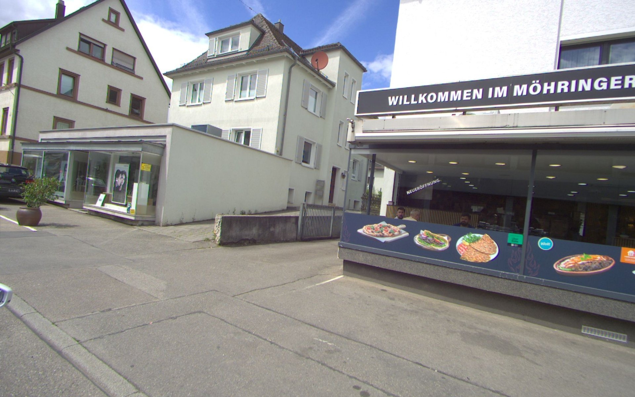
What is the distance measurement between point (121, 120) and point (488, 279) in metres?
25.5

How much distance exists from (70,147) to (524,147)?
1456cm

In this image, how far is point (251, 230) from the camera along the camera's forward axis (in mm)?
9453

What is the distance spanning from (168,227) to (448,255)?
26.9 ft

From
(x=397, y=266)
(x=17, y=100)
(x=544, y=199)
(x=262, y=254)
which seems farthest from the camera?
(x=17, y=100)

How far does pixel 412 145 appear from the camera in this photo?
5.97 meters

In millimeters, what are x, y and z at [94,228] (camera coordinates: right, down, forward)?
(-6180, 567, 8978)

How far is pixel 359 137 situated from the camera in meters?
6.19

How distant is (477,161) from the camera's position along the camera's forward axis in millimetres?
6589

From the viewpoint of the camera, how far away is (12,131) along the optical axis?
18.4m

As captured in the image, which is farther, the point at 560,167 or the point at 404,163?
the point at 404,163

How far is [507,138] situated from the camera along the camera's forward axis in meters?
4.88

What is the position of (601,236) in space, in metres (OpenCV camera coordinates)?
(10.34, 1.01, 11.94)

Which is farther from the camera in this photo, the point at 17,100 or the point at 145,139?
the point at 17,100

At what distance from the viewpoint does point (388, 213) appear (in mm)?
8648

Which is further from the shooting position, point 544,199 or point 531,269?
point 544,199

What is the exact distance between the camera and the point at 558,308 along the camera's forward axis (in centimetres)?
482

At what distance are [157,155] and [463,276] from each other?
9.21m

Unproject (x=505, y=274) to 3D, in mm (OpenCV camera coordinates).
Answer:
(2915, 1009, 5107)

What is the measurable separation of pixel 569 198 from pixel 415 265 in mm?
11025

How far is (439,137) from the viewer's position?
5.41 m

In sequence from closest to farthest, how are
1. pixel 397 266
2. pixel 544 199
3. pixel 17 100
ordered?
pixel 397 266
pixel 544 199
pixel 17 100

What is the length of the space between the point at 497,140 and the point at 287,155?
39.9 feet
